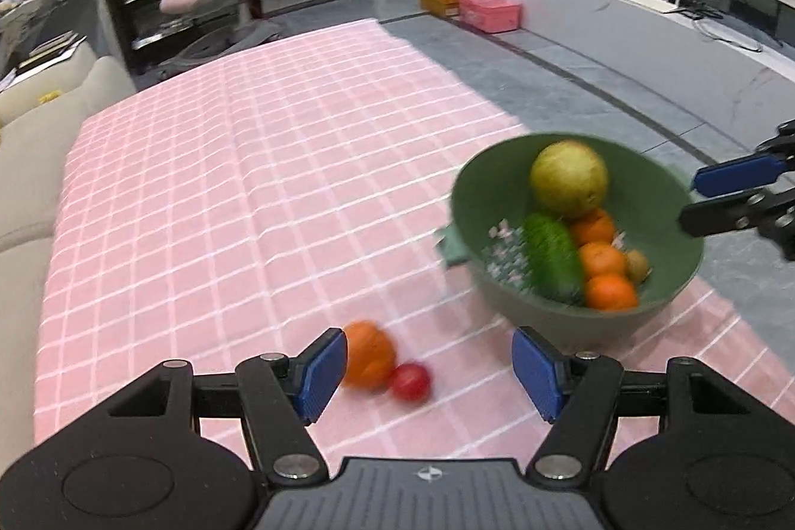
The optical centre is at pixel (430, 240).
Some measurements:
<question>How is the cucumber positioned relative to the camera? Give its x, y, z in cm, where the axes are x right, y down, z forward.</question>
<answer>(8.0, 1.9, 28.3)</answer>
